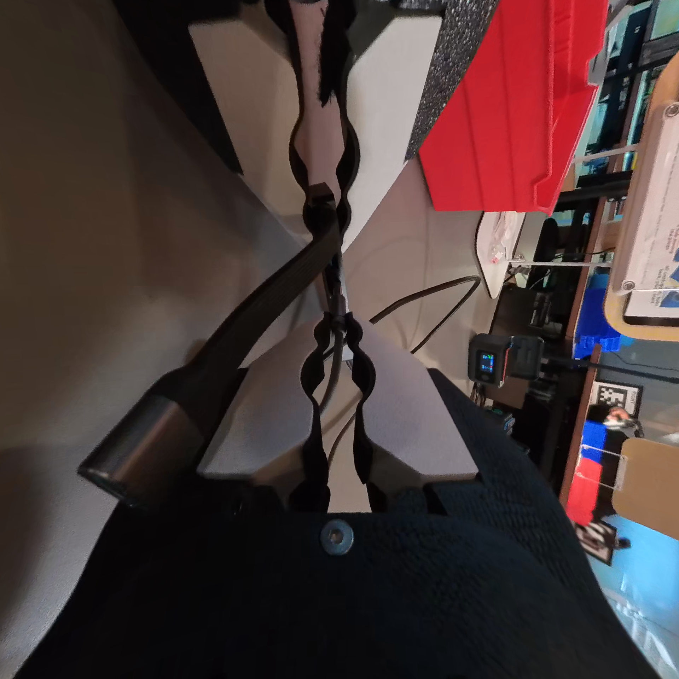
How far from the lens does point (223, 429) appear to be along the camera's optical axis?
0.075 meters

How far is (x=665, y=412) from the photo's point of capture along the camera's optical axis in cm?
271.3

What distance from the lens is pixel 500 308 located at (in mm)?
617

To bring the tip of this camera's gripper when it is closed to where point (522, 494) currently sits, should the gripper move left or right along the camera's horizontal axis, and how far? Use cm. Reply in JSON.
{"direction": "right", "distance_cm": 3.9}

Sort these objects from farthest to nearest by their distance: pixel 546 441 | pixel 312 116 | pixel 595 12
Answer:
pixel 546 441
pixel 595 12
pixel 312 116

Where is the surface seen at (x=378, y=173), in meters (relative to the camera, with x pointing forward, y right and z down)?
(0.112, 0.015, -0.065)

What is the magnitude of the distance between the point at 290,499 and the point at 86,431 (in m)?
0.136

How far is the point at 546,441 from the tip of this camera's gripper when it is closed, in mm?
1742

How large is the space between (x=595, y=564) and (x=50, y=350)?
4146 mm

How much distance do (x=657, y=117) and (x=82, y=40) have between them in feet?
1.709

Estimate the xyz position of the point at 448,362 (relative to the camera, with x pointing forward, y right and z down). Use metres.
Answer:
(0.407, 0.156, 0.033)

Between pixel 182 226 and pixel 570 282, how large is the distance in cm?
205.6

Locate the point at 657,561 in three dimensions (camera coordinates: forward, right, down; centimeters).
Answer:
(248.9, 278.2, 194.2)

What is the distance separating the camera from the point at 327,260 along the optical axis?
0.105m

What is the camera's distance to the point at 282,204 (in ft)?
0.391

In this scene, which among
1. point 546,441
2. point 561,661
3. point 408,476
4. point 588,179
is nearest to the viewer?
point 561,661

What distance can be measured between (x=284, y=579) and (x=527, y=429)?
6.472ft

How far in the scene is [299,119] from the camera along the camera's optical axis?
0.093m

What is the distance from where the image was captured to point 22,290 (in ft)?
0.328

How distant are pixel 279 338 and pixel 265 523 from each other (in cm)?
13.9

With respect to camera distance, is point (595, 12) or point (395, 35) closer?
point (395, 35)

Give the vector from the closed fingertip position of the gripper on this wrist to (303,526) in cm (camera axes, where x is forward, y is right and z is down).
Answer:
(-10.2, -0.6, 4.7)

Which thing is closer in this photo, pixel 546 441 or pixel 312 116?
pixel 312 116

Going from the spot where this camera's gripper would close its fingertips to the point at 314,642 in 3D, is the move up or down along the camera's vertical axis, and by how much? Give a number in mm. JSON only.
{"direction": "down", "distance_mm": 55}

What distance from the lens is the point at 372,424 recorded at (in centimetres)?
7.6

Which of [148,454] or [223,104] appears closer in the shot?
[148,454]

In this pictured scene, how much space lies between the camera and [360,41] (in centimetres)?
7.7
